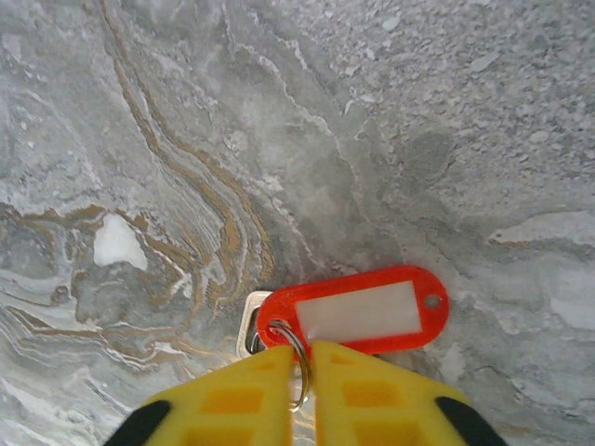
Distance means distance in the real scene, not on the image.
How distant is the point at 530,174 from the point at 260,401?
7.4 centimetres

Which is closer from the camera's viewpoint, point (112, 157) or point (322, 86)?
point (322, 86)

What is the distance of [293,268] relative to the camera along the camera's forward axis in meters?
0.100

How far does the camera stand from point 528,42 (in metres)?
0.077

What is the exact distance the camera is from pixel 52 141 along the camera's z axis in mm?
121

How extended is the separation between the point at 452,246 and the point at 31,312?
0.147 m

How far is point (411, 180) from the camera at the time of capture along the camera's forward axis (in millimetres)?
88

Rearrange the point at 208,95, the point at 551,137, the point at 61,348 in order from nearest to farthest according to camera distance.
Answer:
the point at 551,137 < the point at 208,95 < the point at 61,348

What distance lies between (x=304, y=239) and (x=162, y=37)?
71 millimetres

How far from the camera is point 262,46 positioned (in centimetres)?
9.5

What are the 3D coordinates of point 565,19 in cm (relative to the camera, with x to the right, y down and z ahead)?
(5.6, -4.2, 7.5)

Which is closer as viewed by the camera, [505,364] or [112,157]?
[505,364]

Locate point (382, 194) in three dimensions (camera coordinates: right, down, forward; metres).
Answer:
(0.021, -0.007, 0.090)

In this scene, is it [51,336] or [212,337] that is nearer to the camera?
[212,337]

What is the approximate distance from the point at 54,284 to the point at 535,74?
0.157m

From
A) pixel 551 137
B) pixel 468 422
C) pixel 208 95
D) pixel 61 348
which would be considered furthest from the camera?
pixel 61 348

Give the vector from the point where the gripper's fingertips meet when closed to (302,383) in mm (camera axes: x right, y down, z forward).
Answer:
(0, 5, -1)

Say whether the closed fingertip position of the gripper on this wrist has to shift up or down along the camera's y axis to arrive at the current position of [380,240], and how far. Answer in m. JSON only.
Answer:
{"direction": "up", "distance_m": 0.031}

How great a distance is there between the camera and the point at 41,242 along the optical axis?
12.8 centimetres

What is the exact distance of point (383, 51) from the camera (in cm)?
8.6

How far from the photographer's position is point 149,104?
4.24 inches

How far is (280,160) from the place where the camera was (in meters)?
0.097

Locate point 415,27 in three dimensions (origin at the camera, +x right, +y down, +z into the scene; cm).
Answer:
(2.7, -4.6, 8.4)

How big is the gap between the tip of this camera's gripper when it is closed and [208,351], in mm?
34

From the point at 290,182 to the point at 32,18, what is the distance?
0.103m

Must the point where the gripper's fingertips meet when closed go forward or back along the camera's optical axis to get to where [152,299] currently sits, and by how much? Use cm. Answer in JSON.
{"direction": "forward", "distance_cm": 2.2}
